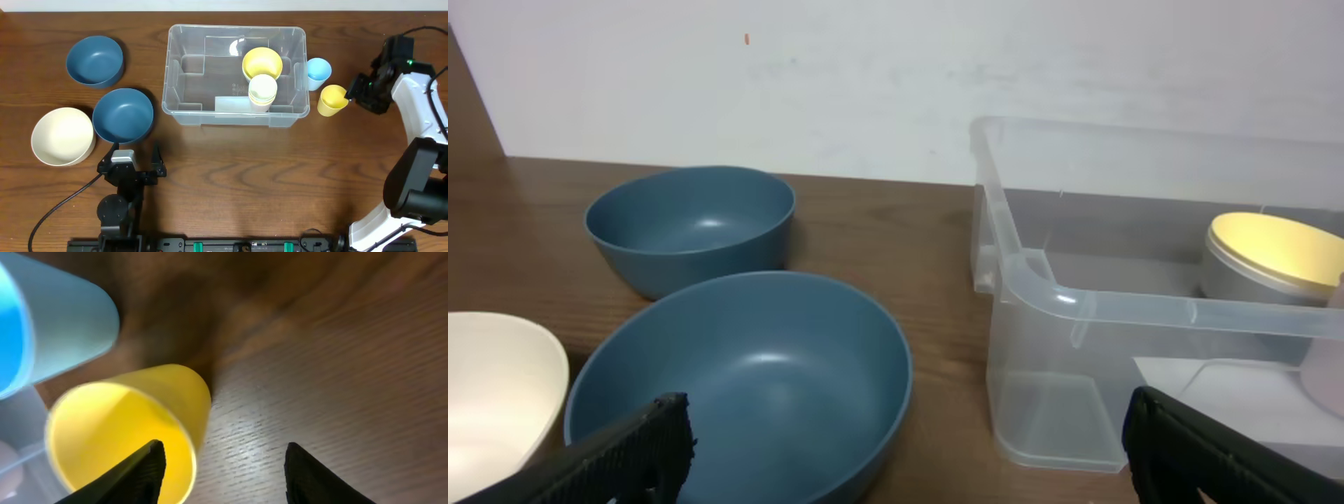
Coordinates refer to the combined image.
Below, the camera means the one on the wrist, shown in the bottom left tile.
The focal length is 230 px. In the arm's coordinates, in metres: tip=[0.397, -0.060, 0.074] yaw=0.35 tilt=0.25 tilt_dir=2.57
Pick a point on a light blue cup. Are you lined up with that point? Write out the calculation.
Light blue cup: at (57, 329)
Going straight down, the gripper lands at: (239, 397)
Gap right in the image ≈ -0.084 m
Gap up in the image ≈ 0.053 m
Image right, in the arm's axes = (cos(yaw), sin(yaw)) = (cos(0.35), sin(0.35)) = (0.939, 0.343)
Image up, in the arm's axes = (-sin(yaw), cos(yaw)) = (-0.343, 0.939)
Move = gap right × image right + gap up × image up = -0.084 × (0.939, 0.343) + 0.053 × (-0.343, 0.939) = (-0.097, 0.021) m
Target = tip + move = (0.397, -0.060) + (-0.097, 0.021) = (0.300, -0.039) m
Length of the move = √((-0.097)² + 0.021²) = 0.099 m
Lined up (within 0.02 m)? 0.099 ≥ 0.02, so no
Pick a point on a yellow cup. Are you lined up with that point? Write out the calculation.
Yellow cup: at (126, 426)
Going straight down, the gripper lands at: (239, 397)
Gap right in the image ≈ -0.071 m
Gap up in the image ≈ -0.011 m
Image right, in the arm's axes = (cos(yaw), sin(yaw)) = (cos(0.35), sin(0.35)) = (0.939, 0.343)
Image up, in the arm's axes = (-sin(yaw), cos(yaw)) = (-0.343, 0.939)
Move = gap right × image right + gap up × image up = -0.071 × (0.939, 0.343) + (-0.011) × (-0.343, 0.939) = (-0.063, -0.035) m
Target = tip + move = (0.397, -0.060) + (-0.063, -0.035) = (0.334, -0.095) m
Length of the move = √((-0.063)² + (-0.035)²) = 0.072 m
Lined up (within 0.02 m)? 0.072 ≥ 0.02, so no
